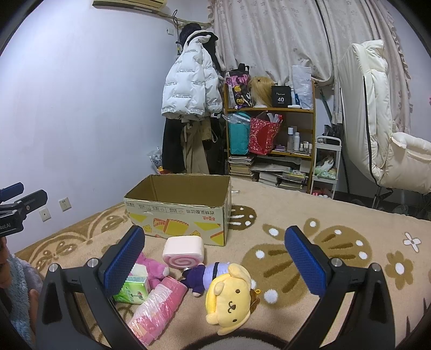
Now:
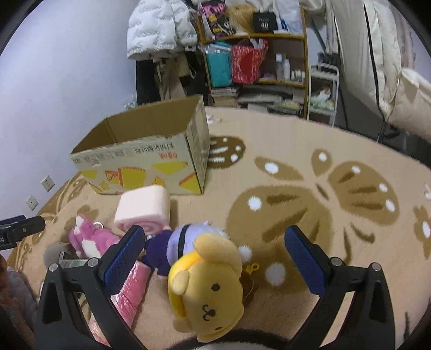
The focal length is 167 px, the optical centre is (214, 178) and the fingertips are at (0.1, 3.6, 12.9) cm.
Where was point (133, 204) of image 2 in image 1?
[178, 245]
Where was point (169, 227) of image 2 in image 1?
[202, 263]
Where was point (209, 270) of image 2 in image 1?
[235, 282]
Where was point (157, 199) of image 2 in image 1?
[198, 245]
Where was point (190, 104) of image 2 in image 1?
[221, 181]
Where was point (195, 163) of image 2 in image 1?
[225, 225]
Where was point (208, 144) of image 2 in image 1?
[230, 211]
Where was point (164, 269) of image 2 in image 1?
[199, 288]
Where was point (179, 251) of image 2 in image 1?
[213, 275]
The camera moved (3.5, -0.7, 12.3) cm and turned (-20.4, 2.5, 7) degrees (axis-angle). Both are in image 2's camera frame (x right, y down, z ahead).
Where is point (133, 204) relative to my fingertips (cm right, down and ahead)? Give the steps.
Match in image 1: (178, 245)
Lens distortion: too large to triangulate
Depth by eye: about 19.7 cm
Right of the camera: about -10.6 cm
Down from the camera: about 3.3 cm
Offset = (right, down, depth) - fingertips = (-10.6, 3.3, 19.7) - (0.1, 3.6, 12.9) = (-10.7, -0.3, 6.8) cm
Between the fingers? no
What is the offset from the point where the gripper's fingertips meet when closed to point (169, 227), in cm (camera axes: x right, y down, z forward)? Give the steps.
Match in image 1: (202, 263)
Lens distortion: too large to triangulate
Depth by eye: about 20.1 cm
Right of the camera: about -5.9 cm
Down from the camera: about 6.2 cm
Offset = (right, down, depth) - fingertips = (-5.9, 6.2, 20.1) - (0.1, 3.6, 12.9) = (-6.0, 2.6, 7.2) cm
Between the fingers? no
